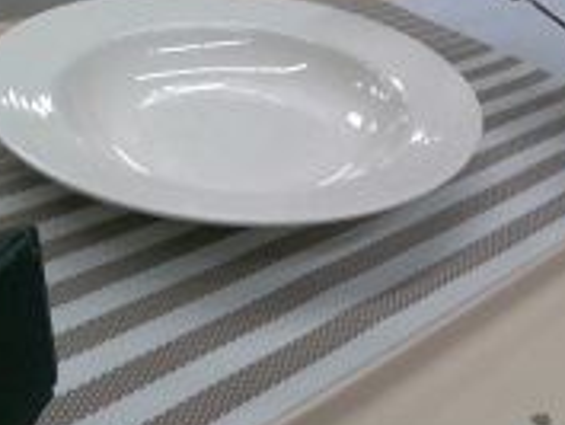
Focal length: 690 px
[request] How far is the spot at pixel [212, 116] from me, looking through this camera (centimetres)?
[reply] I'd say 33.2 cm.
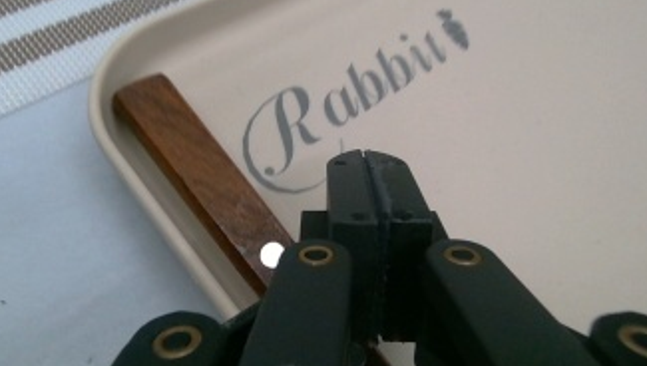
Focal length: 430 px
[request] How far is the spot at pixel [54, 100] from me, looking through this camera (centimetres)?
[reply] I'd say 12.3 cm.
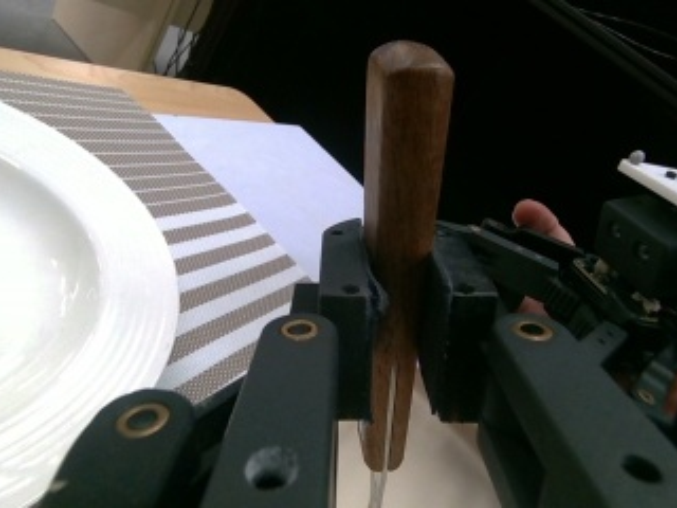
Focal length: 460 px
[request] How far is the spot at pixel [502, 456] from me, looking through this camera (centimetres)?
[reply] I'd say 7.0 cm.
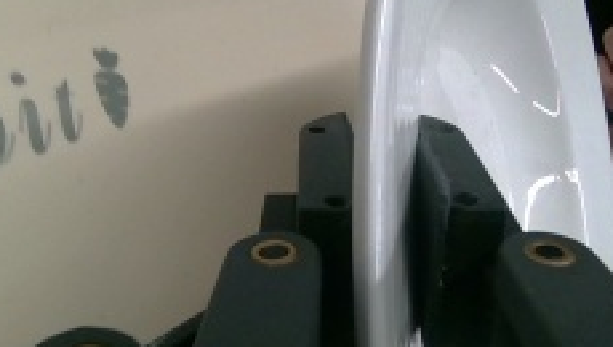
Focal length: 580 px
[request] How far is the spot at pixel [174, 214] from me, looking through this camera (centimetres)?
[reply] I'd say 13.4 cm.
